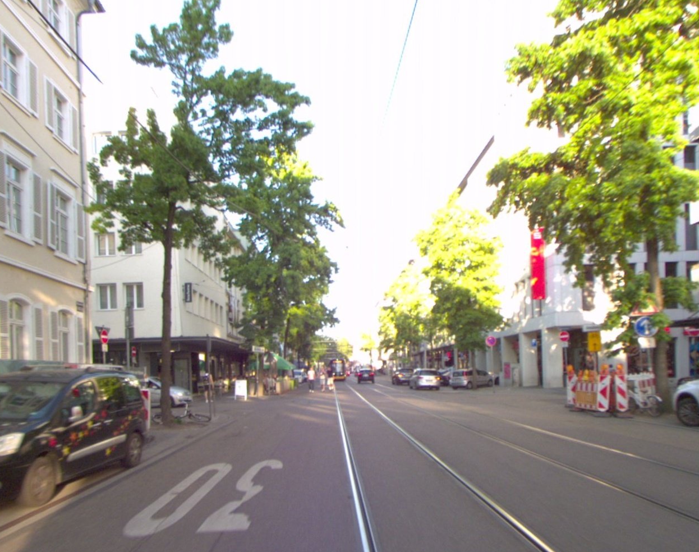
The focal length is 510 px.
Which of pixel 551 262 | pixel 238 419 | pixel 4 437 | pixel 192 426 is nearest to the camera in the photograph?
pixel 4 437

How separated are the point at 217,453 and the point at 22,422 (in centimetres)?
397

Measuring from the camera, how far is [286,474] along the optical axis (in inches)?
305

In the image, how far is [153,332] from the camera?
3045 centimetres

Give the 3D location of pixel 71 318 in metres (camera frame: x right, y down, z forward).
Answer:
(-9.97, 1.55, 17.90)

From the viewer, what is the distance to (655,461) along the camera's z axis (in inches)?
328

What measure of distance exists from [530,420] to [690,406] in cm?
407

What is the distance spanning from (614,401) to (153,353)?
25969 millimetres

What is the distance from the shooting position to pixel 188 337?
2906 centimetres

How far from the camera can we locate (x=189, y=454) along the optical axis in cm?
1044

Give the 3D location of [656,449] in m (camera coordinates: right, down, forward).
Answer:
(5.88, 3.34, 9.60)

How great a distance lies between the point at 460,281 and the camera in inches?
1452

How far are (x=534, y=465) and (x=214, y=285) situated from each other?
34.6 m

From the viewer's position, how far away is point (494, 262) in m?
37.0

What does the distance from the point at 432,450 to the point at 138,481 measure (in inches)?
220

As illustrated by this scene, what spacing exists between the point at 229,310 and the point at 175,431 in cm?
3221

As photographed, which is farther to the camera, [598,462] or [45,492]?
[598,462]

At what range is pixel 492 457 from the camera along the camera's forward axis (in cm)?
891

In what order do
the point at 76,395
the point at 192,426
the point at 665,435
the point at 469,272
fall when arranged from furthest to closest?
the point at 469,272 > the point at 192,426 > the point at 665,435 > the point at 76,395

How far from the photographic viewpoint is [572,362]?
36743mm

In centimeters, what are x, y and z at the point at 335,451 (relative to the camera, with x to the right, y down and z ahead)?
(-32, 364, 1015)

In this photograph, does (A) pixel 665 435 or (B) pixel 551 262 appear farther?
(B) pixel 551 262
